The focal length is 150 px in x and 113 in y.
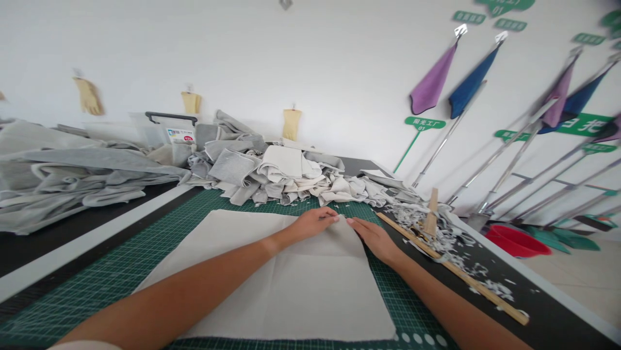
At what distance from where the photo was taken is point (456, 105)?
1.030m

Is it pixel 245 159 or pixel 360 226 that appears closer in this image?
pixel 360 226

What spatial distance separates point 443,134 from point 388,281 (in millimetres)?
1514

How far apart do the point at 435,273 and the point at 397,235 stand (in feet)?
0.400

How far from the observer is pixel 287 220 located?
425 mm

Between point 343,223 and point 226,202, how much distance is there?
371mm

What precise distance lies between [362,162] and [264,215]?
1.033 metres

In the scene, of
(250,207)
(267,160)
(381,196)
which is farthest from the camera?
(381,196)

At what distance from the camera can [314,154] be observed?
67.8 centimetres

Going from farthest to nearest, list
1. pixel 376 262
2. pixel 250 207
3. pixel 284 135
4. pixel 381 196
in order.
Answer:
1. pixel 284 135
2. pixel 381 196
3. pixel 250 207
4. pixel 376 262

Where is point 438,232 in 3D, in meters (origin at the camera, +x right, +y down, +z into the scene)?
(0.413, 0.245, 0.467)

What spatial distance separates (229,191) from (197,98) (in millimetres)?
1132

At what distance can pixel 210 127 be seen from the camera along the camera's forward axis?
63.2 cm

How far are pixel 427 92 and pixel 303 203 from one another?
1.284 m

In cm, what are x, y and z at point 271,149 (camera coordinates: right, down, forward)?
(-14.6, -12.9, 60.0)

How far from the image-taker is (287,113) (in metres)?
1.099

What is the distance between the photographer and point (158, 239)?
1.075 feet

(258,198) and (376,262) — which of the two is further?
(258,198)

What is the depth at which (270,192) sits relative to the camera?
52.7 cm

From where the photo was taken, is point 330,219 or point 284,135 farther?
point 284,135

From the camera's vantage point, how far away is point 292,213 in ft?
1.553

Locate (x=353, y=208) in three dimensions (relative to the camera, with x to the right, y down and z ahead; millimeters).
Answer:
(167, 167, 536)

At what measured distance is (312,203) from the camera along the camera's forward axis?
1.745 feet
